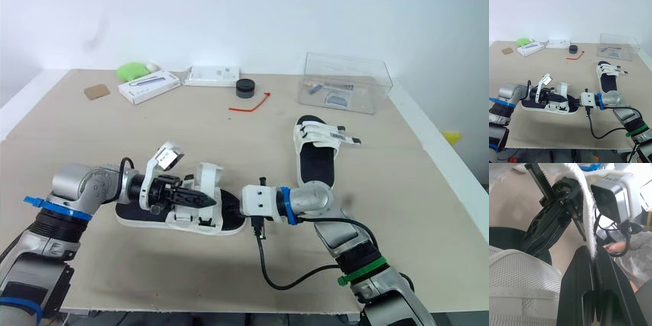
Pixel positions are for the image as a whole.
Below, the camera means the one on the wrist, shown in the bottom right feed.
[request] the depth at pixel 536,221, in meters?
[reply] That's 0.143 meters.
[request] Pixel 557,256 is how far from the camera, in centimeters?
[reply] It's roughly 21.6 centimeters from the lens.
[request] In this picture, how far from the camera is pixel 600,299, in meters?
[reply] 0.061 meters or so.
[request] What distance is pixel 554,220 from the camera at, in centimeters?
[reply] I'd estimate 14.4 centimeters.
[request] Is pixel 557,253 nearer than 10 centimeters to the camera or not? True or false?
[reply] false
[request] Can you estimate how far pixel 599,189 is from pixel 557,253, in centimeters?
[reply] That's roughly 12.3 centimeters.
